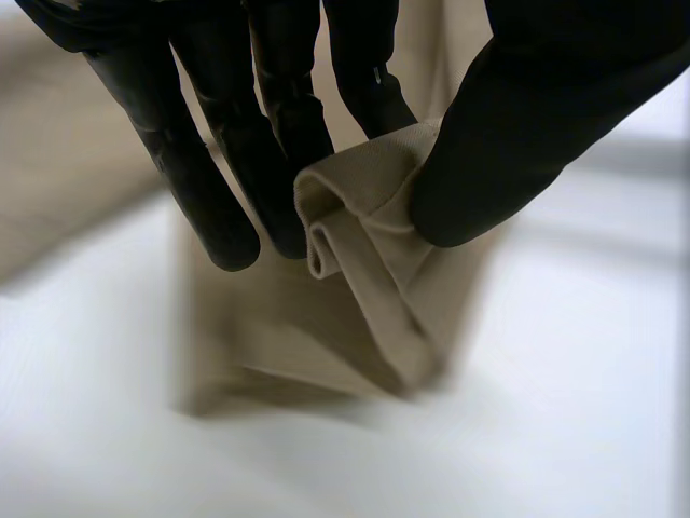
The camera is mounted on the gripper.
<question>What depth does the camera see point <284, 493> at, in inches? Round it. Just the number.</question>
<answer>7</answer>
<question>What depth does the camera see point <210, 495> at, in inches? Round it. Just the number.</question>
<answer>7</answer>
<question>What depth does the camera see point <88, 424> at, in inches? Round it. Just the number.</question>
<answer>8</answer>
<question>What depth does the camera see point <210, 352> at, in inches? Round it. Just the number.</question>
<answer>8</answer>
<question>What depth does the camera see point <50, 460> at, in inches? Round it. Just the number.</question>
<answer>7</answer>
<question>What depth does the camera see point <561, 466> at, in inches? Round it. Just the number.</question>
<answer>7</answer>
